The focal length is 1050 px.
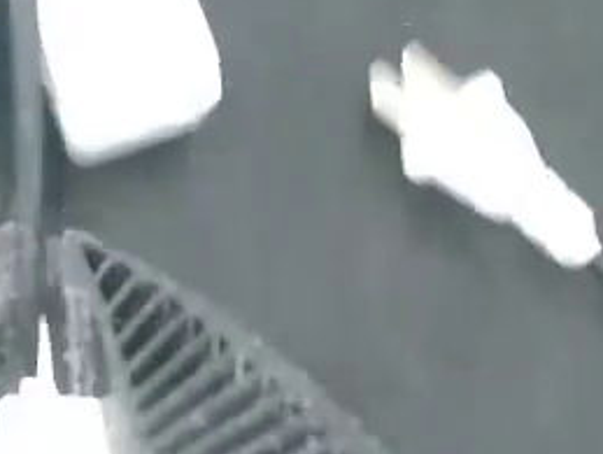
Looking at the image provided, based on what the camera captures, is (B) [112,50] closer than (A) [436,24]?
Yes

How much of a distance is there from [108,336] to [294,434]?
0.024 meters

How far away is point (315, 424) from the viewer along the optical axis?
10.1 cm

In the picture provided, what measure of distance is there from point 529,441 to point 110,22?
0.121 meters

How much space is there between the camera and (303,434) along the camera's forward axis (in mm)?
100

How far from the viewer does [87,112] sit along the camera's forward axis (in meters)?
0.196

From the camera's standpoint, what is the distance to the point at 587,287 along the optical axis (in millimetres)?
242

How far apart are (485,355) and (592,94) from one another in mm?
64

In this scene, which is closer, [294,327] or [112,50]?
[112,50]

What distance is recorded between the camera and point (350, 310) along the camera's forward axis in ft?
0.733

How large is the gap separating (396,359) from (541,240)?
42 mm

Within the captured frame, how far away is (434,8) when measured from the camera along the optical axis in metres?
0.238

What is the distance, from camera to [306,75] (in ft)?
0.741

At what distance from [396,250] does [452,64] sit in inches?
1.71

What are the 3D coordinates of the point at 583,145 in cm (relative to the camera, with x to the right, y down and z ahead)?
(6.1, -1.8, 24.6)

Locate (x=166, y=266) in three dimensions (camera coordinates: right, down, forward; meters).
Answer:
(-0.027, 0.008, 0.211)

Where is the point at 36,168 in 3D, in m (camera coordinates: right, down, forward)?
(-0.051, -0.011, 0.198)

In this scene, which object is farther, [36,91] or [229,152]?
[229,152]

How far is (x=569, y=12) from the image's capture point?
0.817 feet

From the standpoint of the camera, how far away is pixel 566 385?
238mm
